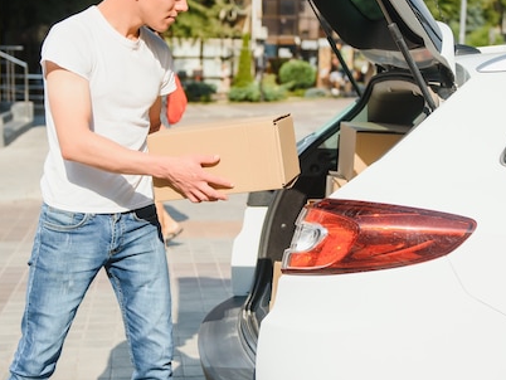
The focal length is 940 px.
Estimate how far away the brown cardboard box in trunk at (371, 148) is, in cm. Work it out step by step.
Edges: (340, 129), (409, 129)
Physical size: about 28.6 cm
Apparent size = 409 - 340 = 69 px
Distance = focal length * physical size / apparent size = 940 * 28.6 / 69 = 389.6 cm
